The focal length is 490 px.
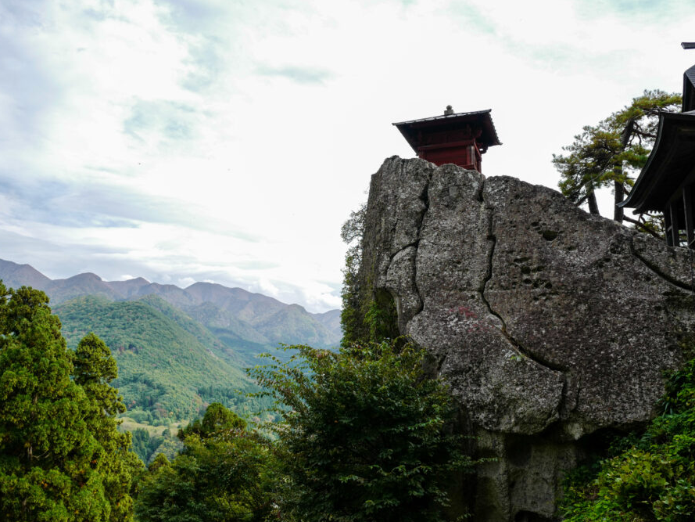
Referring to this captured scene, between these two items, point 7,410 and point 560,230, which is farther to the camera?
point 7,410

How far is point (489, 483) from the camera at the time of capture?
969cm

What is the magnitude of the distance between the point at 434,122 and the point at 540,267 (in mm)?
8816

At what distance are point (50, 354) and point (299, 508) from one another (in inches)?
406

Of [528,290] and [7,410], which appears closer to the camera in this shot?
[528,290]

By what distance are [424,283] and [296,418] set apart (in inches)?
177

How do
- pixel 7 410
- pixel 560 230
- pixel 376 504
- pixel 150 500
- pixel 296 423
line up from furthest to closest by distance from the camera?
1. pixel 150 500
2. pixel 7 410
3. pixel 560 230
4. pixel 296 423
5. pixel 376 504

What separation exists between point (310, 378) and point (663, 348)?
681 cm

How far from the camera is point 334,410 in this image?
916 centimetres

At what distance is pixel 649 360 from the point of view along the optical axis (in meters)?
9.54

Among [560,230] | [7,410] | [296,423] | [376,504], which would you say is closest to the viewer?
[376,504]

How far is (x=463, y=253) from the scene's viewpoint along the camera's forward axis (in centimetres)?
1183

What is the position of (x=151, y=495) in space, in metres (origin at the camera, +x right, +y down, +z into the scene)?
(-7.04, 8.41, 17.51)

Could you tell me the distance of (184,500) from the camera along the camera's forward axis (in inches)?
681

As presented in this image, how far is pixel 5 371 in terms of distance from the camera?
13913 mm

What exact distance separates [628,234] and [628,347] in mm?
2560

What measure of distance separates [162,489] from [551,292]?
1509 centimetres

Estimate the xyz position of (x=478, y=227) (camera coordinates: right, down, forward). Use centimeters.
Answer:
(314, -81, 1199)

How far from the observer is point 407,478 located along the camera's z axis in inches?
333

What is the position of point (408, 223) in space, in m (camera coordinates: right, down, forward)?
(1.59, -0.98, 12.92)

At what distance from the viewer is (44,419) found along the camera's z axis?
1390 cm

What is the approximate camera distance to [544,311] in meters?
10.6

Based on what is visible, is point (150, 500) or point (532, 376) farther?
point (150, 500)
